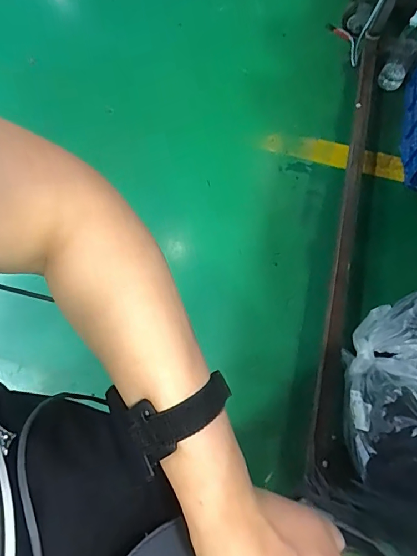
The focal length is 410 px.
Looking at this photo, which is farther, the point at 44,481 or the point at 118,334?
the point at 44,481

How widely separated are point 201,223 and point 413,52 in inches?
28.37

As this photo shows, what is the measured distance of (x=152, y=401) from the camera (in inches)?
10.02

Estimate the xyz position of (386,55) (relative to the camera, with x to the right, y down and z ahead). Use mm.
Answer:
(510, -639, 1163)

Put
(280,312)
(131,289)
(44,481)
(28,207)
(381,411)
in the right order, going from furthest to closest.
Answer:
(280,312), (381,411), (44,481), (131,289), (28,207)

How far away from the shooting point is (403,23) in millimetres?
1096

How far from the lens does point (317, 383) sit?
80.1 centimetres

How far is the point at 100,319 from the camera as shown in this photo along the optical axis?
24.7 cm

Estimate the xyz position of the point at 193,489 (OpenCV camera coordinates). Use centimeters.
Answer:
(-0.9, 12.2, 24.9)

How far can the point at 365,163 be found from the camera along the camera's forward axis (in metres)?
1.04

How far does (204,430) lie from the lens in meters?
0.25

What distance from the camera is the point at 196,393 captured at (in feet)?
0.84

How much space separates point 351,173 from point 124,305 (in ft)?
2.94

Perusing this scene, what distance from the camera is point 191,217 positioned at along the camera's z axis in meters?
1.05

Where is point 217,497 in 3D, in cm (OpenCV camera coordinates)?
(0.5, 12.6, 24.8)

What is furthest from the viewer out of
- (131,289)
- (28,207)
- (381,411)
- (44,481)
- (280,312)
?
(280,312)

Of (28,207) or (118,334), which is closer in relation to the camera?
(28,207)

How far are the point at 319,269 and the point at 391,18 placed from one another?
0.72 metres

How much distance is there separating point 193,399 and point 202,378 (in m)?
0.02

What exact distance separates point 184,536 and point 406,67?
1.27m

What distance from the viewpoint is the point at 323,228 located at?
1.00m

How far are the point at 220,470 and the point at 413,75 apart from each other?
4.048ft

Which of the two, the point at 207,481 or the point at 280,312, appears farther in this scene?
the point at 280,312
